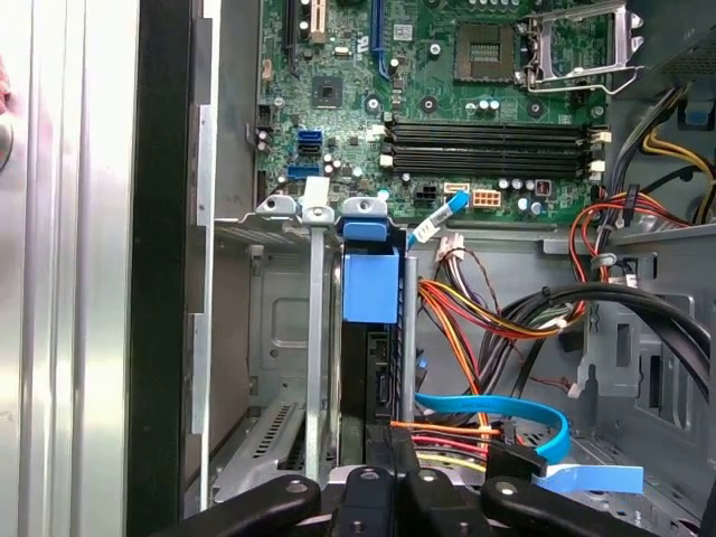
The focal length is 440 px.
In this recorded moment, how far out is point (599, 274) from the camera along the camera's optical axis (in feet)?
0.958

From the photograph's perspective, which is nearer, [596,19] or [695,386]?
[695,386]

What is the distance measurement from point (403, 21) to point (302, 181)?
0.135m

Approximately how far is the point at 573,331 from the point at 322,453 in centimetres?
22.6

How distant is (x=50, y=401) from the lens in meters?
0.333

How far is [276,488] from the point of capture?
0.104 meters

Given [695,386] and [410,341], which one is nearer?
[410,341]

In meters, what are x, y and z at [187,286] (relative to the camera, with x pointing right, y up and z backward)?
(-0.061, -0.004, -0.158)

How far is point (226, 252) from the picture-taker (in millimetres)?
261

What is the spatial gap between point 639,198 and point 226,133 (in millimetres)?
257

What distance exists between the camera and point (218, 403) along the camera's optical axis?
0.781ft

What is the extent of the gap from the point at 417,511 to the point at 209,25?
0.567 ft

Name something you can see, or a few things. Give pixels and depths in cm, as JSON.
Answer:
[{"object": "disk", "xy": [369, 289], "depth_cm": 17.2}]

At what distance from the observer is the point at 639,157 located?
0.320 metres

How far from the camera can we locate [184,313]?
15.7 cm

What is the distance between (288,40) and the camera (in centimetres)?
30.7

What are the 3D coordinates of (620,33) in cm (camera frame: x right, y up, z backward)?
(17.2, 15.9, -28.7)

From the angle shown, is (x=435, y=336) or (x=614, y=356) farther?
(x=435, y=336)
